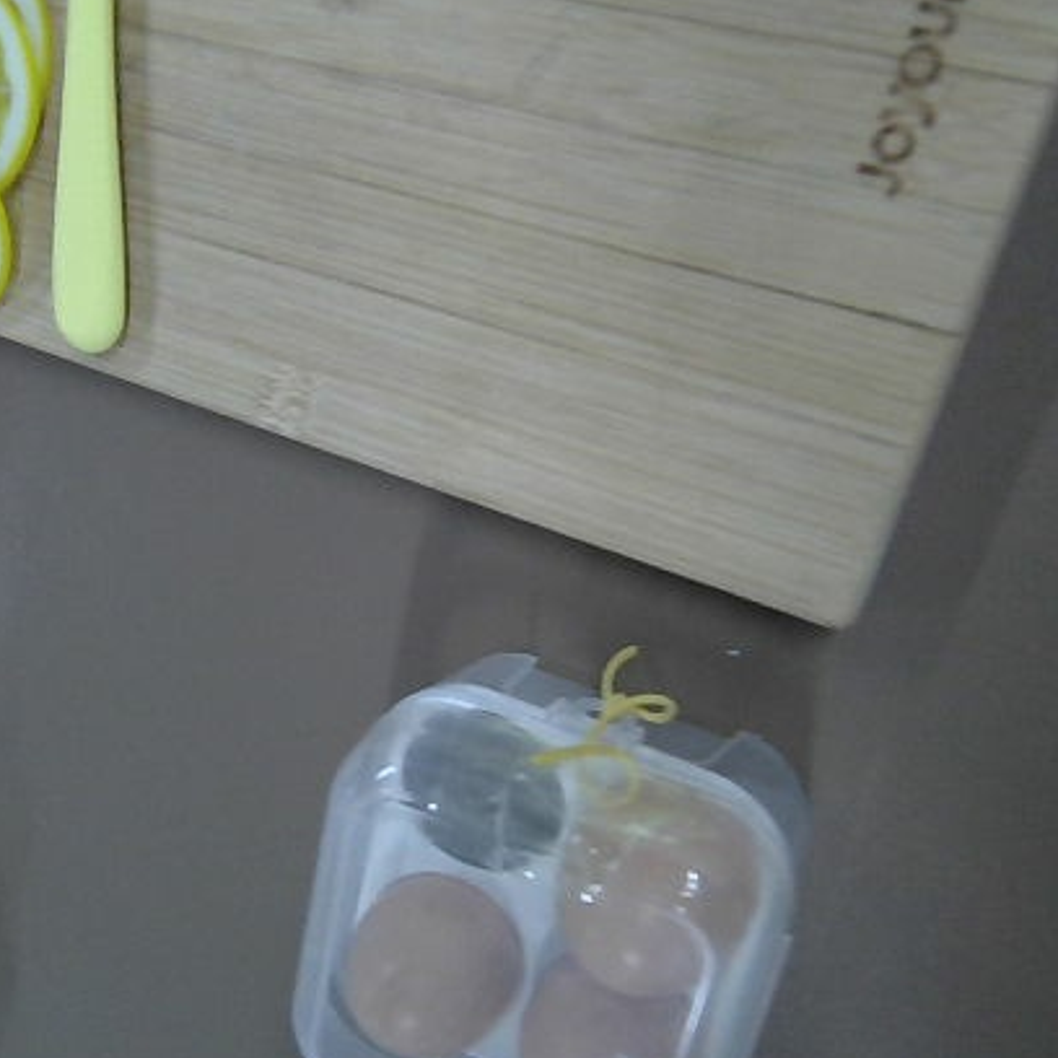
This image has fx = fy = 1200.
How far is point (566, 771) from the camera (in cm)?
27.2
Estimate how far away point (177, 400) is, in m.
0.337
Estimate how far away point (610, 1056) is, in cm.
26.1
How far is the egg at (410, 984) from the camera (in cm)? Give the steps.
True span ~ 4.3 cm
Edge pixels: (363, 1032), (493, 902)
Span in pixels = sqrt((493 - 363)**2 + (1032 - 902)**2) = 184 px
Distance from the camera = focal length * true span / span in pixels = 1200 * 4.3 / 184 = 28.0 cm
